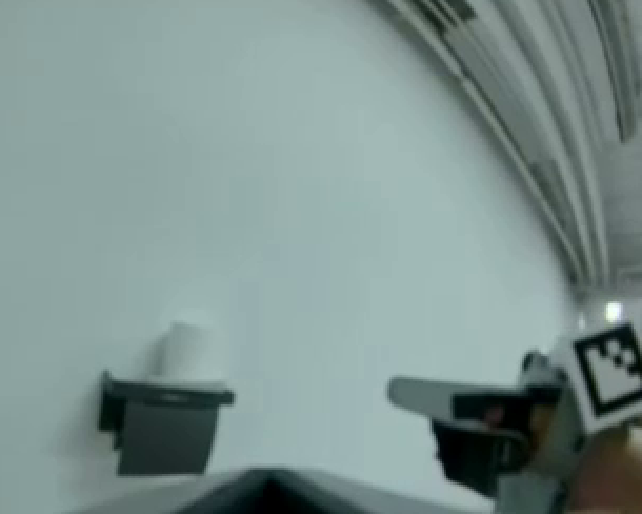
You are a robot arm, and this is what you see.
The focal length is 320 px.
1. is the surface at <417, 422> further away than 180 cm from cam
no
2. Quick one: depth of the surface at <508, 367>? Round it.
roughly 152 cm
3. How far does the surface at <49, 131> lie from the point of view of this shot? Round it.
roughly 37 cm
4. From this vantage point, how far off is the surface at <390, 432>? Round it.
roughly 79 cm
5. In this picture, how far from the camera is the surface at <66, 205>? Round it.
roughly 38 cm
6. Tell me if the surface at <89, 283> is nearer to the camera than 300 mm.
no
